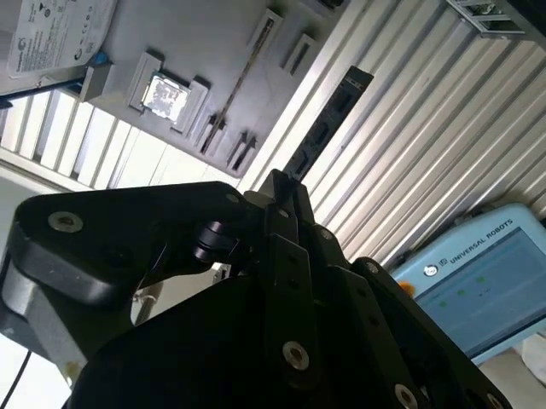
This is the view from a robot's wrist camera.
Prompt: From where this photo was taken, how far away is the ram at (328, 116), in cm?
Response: 14.1 centimeters

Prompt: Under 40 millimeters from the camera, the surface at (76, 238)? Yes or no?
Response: no

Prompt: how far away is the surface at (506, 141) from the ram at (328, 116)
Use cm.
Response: 31.8 centimeters

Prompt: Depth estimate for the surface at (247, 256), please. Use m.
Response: 0.109 meters

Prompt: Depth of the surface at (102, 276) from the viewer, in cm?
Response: 6.5 centimeters

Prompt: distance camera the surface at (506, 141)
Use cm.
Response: 36.0 centimeters

